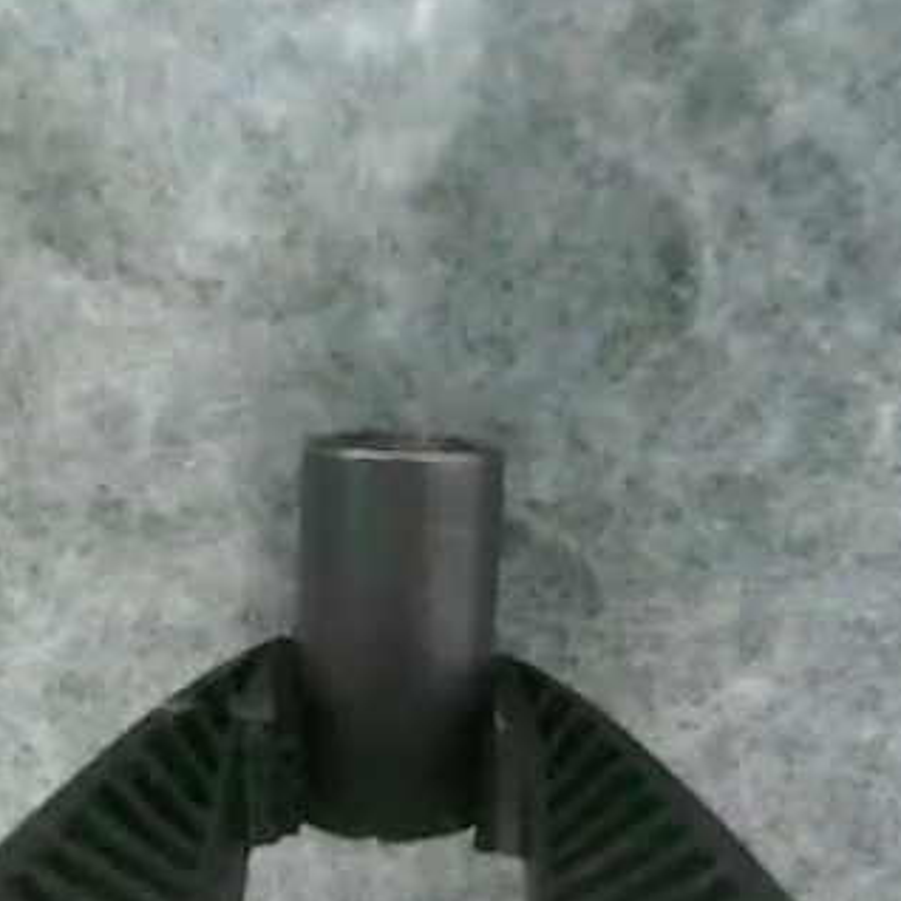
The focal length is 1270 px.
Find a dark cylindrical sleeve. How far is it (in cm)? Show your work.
Position in the image: (400, 562)
Edges: (384, 837), (404, 435)
Span in the image = √((404 - 384)² + (837 - 435)²) = 402 px
Physical span ≈ 3.7 cm
Depth = focal length · physical span / span in the image = 1270 · 3.7 / 402 = 11.7 cm
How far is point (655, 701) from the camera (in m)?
0.132
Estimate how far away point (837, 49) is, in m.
0.118
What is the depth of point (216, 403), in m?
0.126
